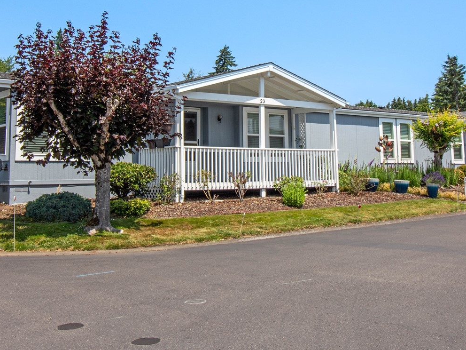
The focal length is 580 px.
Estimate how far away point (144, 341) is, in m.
5.08
